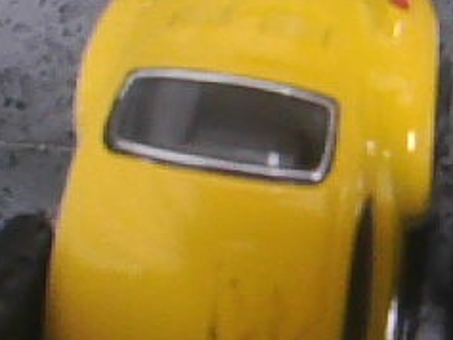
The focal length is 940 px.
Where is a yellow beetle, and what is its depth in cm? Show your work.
Pixel: (245, 195)
Edges: (58, 220), (402, 257)
Size in pixels = sqrt((402 - 58)^2 + (257 - 220)^2) = 346 px
True size: about 3.8 cm
Distance from the camera = focal length * true size / size in pixels = 940 * 3.8 / 346 = 10.3 cm
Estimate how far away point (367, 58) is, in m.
0.10
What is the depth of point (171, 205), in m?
0.10
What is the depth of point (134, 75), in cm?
10.2
